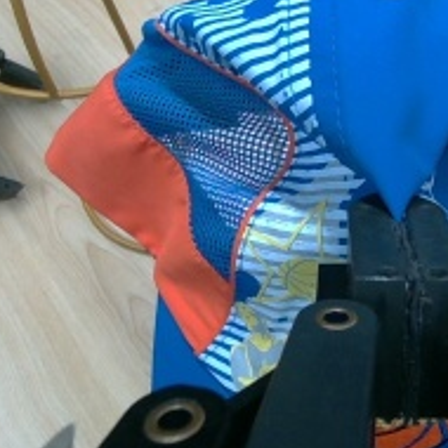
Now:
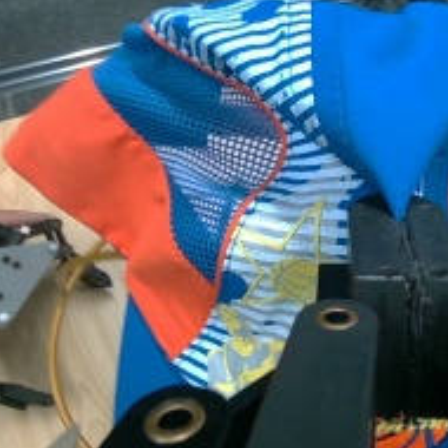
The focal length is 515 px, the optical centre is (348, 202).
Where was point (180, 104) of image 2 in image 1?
moved
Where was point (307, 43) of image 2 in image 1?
moved
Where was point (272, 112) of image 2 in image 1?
moved
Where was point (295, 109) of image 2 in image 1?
moved
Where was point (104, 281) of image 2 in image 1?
[45, 87]
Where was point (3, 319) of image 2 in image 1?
out of view
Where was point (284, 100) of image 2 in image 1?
moved
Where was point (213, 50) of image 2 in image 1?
moved
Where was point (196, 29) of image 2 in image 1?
moved
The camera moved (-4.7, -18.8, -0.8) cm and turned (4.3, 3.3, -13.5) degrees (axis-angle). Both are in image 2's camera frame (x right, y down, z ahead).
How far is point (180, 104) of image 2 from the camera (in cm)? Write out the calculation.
Same point in image 1: it moved, so can't triangulate
Estimated depth ≈ 13.3 cm
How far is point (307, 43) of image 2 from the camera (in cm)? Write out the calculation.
Same point in image 1: it moved, so can't triangulate
Estimated depth ≈ 12.1 cm
